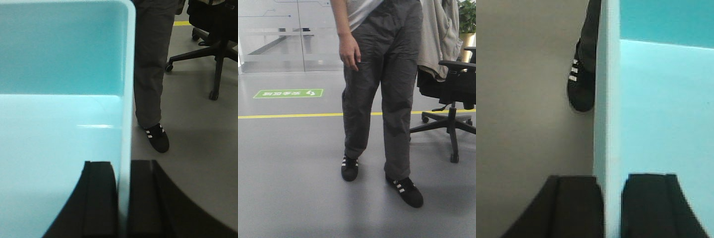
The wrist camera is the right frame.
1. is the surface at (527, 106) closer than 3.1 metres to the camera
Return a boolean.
True
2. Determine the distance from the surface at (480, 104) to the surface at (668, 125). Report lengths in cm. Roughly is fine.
117 centimetres.
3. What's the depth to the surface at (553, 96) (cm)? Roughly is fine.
140 centimetres.
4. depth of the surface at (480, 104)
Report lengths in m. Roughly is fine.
1.35 metres.
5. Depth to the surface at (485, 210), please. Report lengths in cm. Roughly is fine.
121 centimetres.
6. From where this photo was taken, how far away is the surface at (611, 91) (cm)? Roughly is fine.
13 centimetres.
